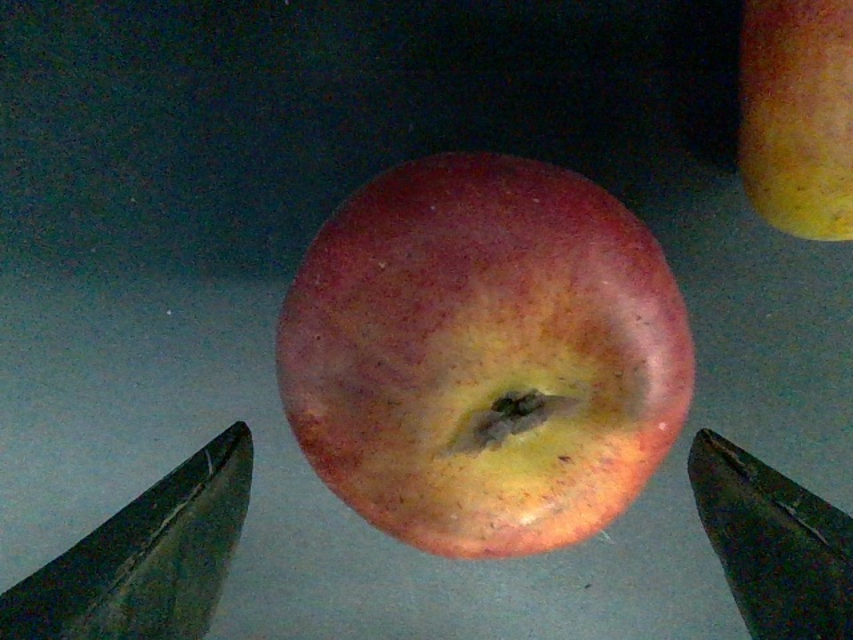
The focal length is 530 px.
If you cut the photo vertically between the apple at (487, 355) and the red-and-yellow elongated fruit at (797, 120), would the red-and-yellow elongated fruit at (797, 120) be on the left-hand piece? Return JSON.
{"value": "no"}
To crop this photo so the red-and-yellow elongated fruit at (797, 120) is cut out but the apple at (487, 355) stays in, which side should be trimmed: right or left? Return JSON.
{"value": "right"}
